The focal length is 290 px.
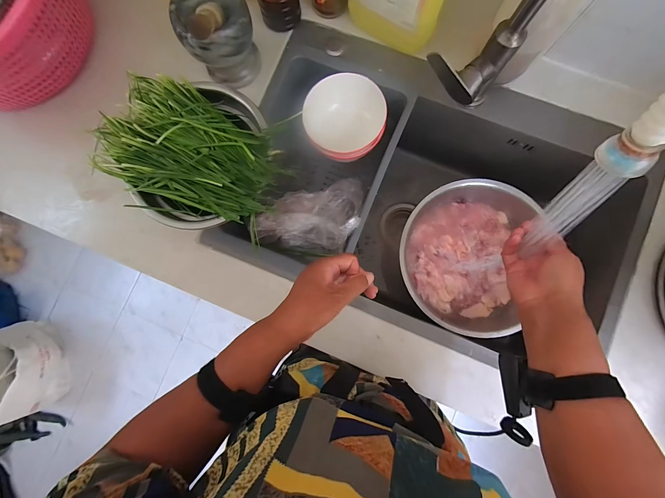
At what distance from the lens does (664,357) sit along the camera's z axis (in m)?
0.426

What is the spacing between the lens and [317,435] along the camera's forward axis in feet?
0.786

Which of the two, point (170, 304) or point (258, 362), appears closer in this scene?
point (258, 362)

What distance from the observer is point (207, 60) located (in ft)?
1.380

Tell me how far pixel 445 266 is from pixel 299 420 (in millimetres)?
443

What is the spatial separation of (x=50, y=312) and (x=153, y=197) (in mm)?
1495

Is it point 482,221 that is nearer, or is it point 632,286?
point 632,286

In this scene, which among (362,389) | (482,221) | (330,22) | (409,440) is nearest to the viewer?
(409,440)

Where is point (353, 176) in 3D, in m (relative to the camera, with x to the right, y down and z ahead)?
(0.042, -0.143, 0.563)

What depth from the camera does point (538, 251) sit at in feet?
1.259

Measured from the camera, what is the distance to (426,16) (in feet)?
1.355

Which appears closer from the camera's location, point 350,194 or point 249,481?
point 249,481

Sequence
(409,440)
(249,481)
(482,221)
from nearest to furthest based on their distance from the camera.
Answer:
(249,481) < (409,440) < (482,221)

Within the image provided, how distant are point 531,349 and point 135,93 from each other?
1.966 ft

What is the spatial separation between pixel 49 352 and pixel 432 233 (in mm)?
1632

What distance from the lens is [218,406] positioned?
288 mm

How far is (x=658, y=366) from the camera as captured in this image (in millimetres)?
425

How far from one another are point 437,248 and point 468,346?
21.4 cm

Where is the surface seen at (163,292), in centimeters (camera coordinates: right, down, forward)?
(-76.8, 19.9, 130.3)

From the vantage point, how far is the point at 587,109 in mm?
456

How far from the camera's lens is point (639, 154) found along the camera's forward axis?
0.238 meters

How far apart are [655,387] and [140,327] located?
64.29 inches

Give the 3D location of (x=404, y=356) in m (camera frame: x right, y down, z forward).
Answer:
(0.113, 0.169, 0.453)
